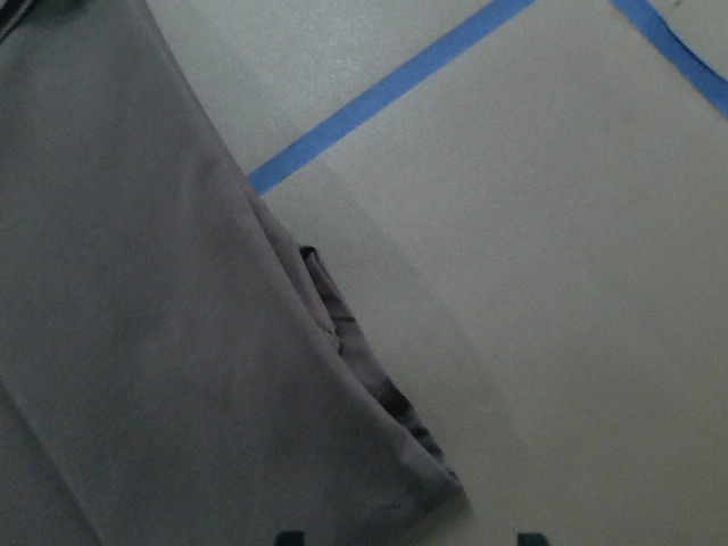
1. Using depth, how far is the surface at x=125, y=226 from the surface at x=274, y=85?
80 mm
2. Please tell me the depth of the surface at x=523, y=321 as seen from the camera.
176 mm
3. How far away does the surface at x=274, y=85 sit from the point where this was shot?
208 mm
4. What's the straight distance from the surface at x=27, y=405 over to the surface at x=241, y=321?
87 mm
